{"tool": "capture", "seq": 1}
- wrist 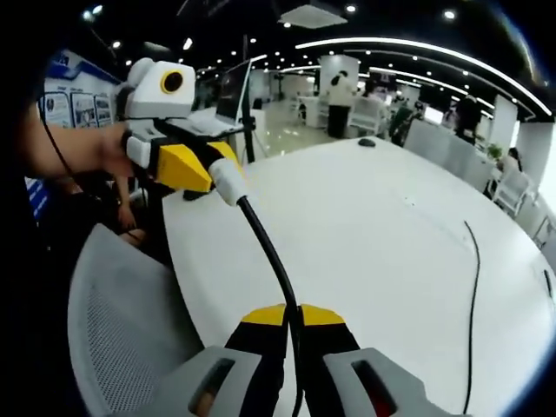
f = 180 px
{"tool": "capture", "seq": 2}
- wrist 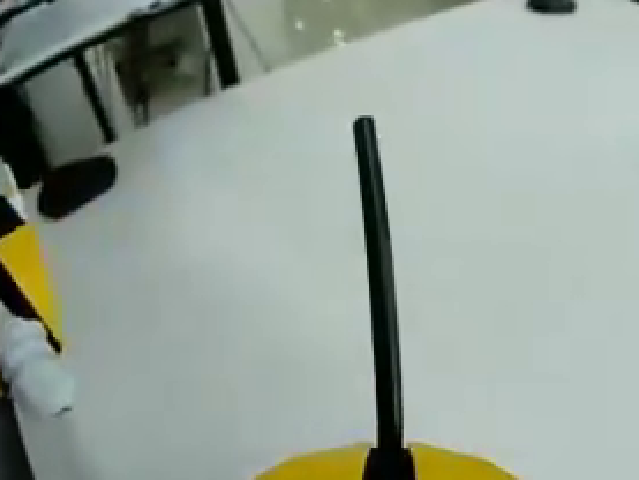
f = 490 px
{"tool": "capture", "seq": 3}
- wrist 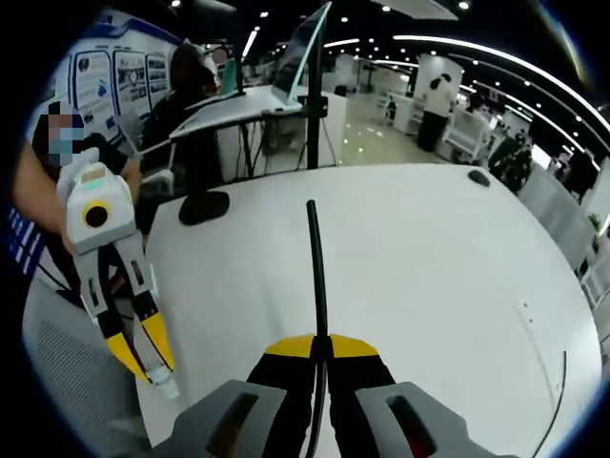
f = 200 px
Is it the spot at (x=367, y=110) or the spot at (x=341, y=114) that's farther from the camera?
In this photo, of the spot at (x=367, y=110) and the spot at (x=341, y=114), the more distant one is the spot at (x=367, y=110).

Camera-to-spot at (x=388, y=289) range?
In this image, the depth of the spot at (x=388, y=289) is roughly 0.24 metres.

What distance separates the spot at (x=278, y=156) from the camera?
From the lens, the spot at (x=278, y=156) is about 2.15 metres away.

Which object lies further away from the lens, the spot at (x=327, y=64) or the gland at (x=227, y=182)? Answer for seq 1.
Out of the spot at (x=327, y=64) and the gland at (x=227, y=182), the one further from the camera is the spot at (x=327, y=64).

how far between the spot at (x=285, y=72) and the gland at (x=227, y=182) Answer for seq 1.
The real-world distance between the spot at (x=285, y=72) and the gland at (x=227, y=182) is approximately 6.35 metres.

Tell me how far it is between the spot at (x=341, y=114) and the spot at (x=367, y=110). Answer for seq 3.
In the real scene, the spot at (x=341, y=114) and the spot at (x=367, y=110) are separated by 3.08 metres, point to point.

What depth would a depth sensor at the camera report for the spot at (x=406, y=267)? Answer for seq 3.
From where the picture was taken, the spot at (x=406, y=267) is about 0.27 metres away.

